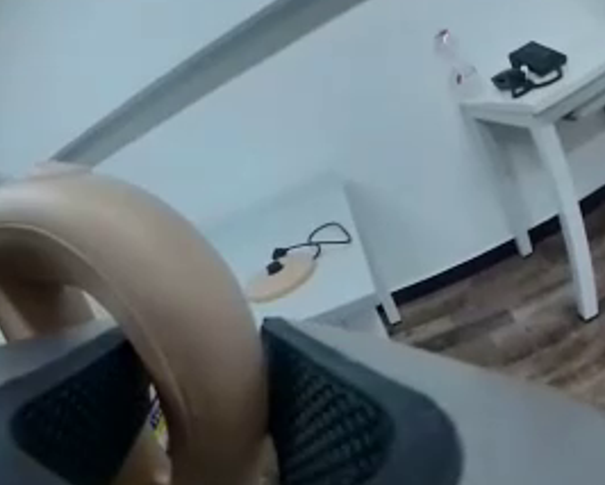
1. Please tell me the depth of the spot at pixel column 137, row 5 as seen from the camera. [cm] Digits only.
104.1
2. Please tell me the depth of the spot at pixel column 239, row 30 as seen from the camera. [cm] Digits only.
117.6
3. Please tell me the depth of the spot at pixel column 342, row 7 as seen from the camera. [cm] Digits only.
114.6
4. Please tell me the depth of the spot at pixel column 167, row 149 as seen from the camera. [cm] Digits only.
141.4
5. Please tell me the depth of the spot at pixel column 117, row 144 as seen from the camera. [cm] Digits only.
142.0
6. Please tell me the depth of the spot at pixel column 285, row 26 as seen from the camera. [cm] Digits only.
118.0
